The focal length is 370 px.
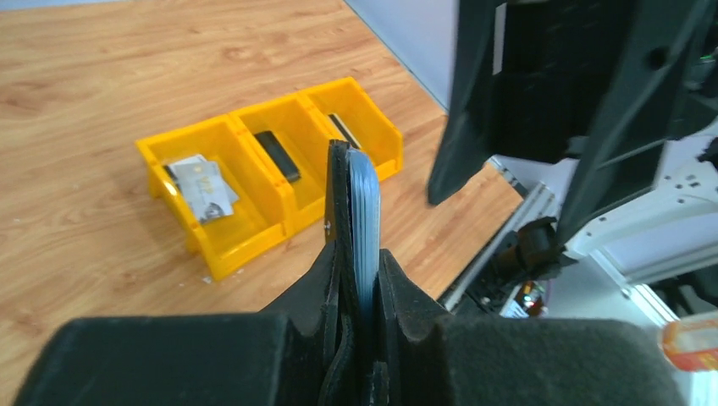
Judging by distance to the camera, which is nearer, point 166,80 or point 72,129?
point 72,129

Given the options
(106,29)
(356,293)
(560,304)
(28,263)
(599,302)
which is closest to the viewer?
(356,293)

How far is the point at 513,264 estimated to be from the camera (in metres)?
0.622

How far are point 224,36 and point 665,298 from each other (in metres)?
2.692

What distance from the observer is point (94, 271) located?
0.403 meters

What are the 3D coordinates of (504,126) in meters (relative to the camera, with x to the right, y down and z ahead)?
(0.082, -0.047, 0.215)

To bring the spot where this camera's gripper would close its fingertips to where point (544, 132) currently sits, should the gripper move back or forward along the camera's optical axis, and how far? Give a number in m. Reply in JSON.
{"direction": "forward", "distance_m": 0.053}

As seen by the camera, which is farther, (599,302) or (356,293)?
(599,302)

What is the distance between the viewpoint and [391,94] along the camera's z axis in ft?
2.567

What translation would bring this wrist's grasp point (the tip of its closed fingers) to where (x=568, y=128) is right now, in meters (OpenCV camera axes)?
(0.109, -0.061, 0.044)

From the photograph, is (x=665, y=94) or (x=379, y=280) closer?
(x=379, y=280)

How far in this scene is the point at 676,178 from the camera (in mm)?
446

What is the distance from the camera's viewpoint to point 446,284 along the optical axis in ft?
1.980

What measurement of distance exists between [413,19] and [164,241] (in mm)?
746

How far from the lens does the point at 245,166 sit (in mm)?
491

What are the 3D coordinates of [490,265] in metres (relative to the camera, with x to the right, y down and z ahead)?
(0.226, 0.105, 0.658)

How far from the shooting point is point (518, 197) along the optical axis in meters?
0.805

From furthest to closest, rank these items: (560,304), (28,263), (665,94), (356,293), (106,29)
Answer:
(560,304) → (106,29) → (28,263) → (665,94) → (356,293)

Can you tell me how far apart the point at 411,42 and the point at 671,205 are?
0.667 meters

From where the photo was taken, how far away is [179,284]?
17.08 inches

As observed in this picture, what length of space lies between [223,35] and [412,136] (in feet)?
1.318

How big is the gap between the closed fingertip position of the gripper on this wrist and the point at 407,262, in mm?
452

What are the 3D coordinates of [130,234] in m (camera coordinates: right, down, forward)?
(-0.282, 0.034, 0.436)

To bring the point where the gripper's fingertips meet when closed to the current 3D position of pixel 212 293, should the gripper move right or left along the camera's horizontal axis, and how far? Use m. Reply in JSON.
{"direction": "left", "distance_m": 0.187}

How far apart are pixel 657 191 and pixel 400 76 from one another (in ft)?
1.794

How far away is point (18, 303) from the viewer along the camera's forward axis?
0.363m

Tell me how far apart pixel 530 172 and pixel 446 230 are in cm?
35.0
